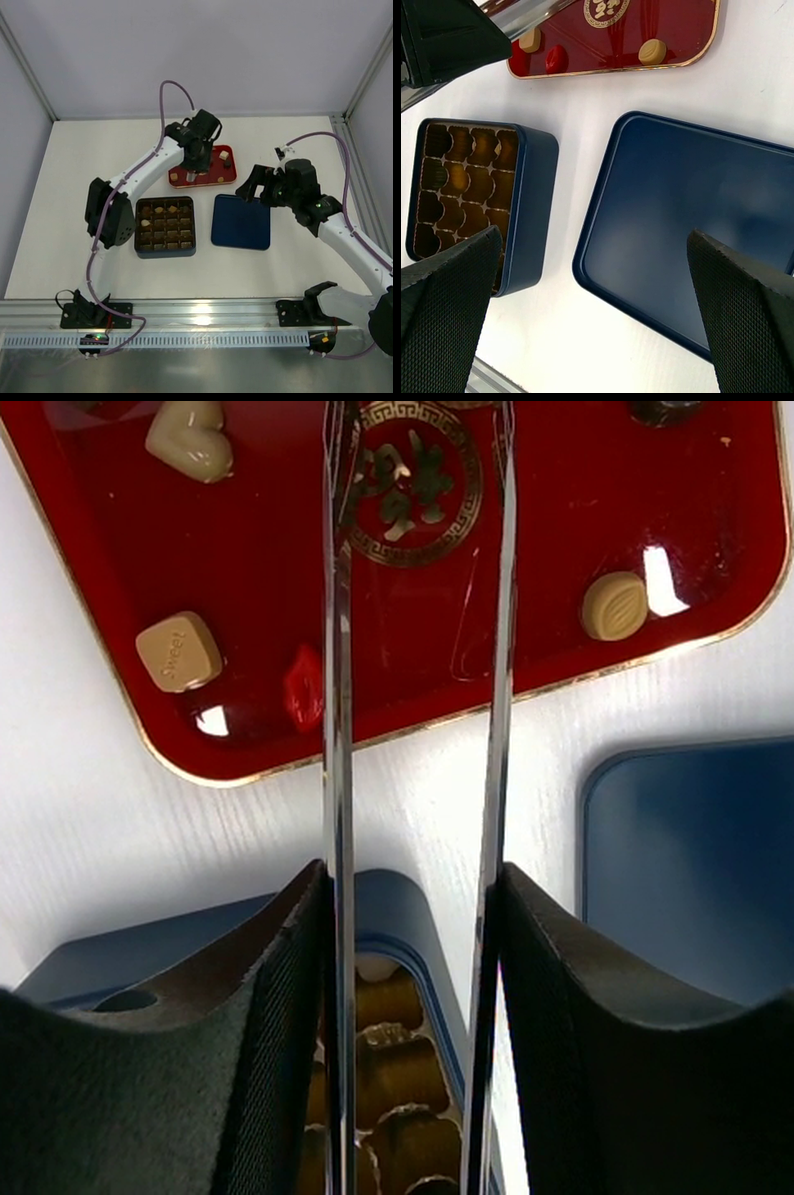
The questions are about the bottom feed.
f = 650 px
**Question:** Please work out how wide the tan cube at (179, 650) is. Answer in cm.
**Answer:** 2.7

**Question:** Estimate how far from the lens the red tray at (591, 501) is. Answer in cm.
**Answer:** 22.9

